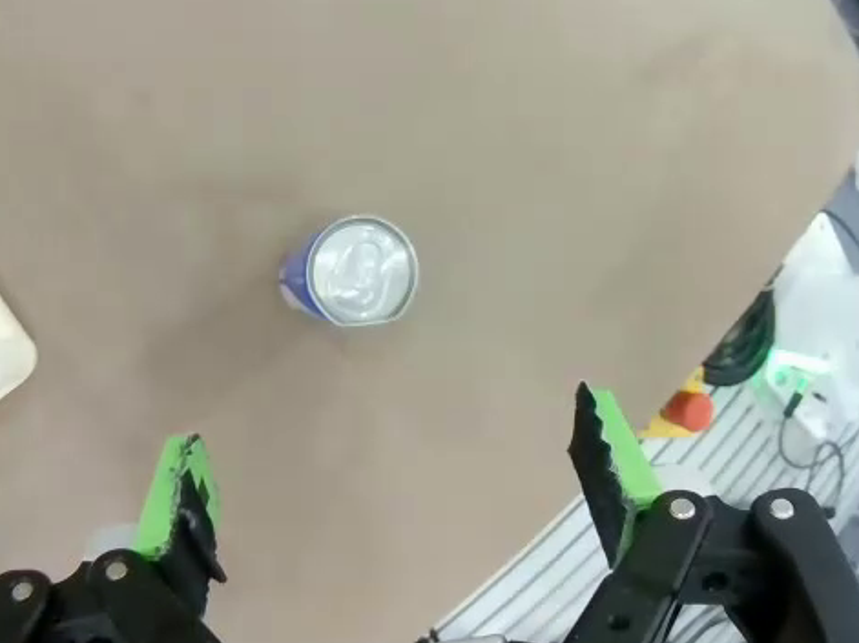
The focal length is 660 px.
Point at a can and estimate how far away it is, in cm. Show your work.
Pixel: (352, 277)
Endpoints: (349, 217), (349, 325)
Apparent size = 325 - 217 = 108 px
Real size ≈ 5.2 cm
Depth = focal length × real size / apparent size = 660 × 5.2 / 108 = 31.8 cm
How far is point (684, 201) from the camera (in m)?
0.546
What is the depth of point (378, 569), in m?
0.437
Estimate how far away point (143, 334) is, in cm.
41.0
